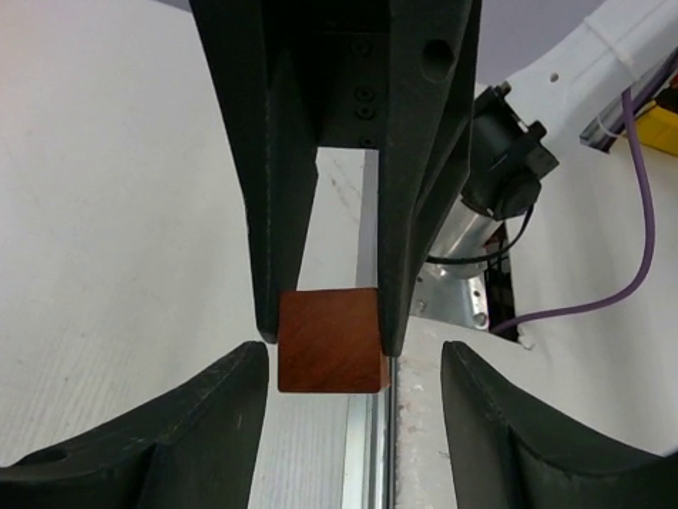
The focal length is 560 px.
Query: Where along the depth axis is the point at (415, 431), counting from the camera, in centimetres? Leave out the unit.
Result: 43.6
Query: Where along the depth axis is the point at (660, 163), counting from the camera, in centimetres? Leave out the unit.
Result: 84.2
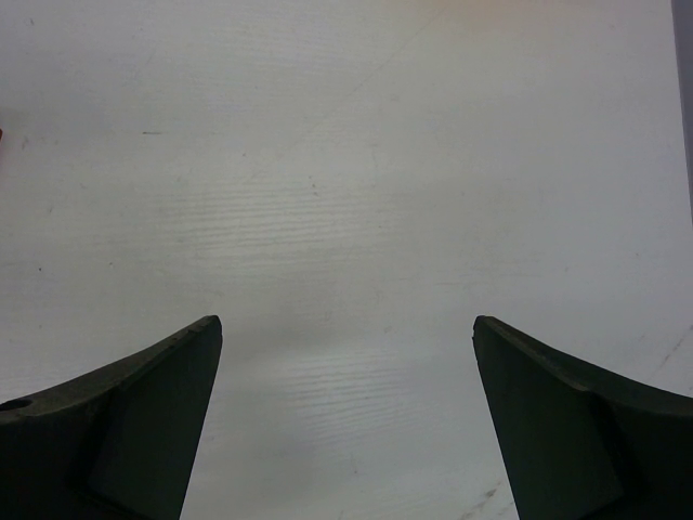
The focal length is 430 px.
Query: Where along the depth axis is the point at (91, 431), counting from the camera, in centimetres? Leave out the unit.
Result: 7.4
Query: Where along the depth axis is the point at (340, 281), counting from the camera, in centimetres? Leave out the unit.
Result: 25.6
